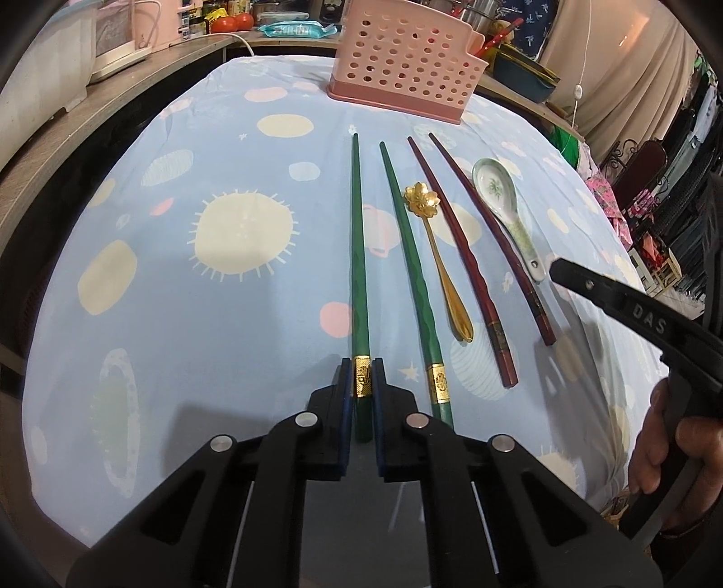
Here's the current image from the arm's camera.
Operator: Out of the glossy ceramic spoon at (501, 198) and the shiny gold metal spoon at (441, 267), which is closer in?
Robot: the shiny gold metal spoon
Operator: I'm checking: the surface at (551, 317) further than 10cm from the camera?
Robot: yes
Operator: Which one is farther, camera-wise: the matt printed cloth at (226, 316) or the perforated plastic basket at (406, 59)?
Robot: the perforated plastic basket
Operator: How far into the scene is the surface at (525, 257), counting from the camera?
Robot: 19.5cm
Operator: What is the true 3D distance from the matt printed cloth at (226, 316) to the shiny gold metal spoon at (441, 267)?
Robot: 12.9cm
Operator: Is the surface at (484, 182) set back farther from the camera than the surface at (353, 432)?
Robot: yes
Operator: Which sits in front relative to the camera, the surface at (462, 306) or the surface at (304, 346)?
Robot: the surface at (304, 346)
